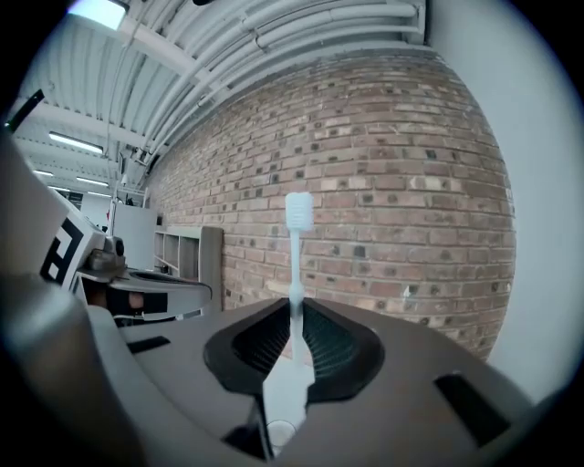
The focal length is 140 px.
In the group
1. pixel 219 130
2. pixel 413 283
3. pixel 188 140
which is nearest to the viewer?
pixel 413 283

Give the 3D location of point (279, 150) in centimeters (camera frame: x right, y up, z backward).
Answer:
(-7.3, 38.6, -58.5)

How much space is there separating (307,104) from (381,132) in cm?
39.9

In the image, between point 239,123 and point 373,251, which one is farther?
point 239,123

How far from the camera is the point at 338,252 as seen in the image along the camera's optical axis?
17.99 inches

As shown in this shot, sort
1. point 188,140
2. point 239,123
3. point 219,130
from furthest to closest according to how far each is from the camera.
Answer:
point 188,140 → point 219,130 → point 239,123

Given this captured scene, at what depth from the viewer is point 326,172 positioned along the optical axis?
0.490 m

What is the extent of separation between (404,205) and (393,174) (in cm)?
11.2

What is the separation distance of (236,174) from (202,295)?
0.721 meters

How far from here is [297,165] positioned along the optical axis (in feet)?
1.772

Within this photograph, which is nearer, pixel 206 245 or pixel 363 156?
pixel 363 156

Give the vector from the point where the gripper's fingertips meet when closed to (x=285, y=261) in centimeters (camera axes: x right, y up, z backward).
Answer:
(-3.3, -5.9, -43.1)

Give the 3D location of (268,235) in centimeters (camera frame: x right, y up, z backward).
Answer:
(-11.2, -1.2, -57.7)

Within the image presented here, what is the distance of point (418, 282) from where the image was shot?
0.340 metres

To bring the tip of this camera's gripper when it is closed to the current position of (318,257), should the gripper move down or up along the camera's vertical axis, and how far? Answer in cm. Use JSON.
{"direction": "down", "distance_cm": 3.6}

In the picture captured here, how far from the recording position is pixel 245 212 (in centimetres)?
64.5

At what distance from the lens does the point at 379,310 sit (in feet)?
1.260

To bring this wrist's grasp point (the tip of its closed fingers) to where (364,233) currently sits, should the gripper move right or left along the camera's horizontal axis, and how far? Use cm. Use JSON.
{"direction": "right", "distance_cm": 23.3}

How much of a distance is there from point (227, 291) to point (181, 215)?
0.820 metres

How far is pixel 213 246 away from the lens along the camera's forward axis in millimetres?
645

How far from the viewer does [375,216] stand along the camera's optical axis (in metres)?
0.413

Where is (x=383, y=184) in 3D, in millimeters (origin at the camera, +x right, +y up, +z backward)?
(296, 162, -405)

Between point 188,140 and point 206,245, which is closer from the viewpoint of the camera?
point 206,245

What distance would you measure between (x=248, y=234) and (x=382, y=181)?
0.587m

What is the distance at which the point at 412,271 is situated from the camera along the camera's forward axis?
1.153ft

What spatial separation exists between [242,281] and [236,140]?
2.691 feet

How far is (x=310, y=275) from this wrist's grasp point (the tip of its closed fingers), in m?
0.404
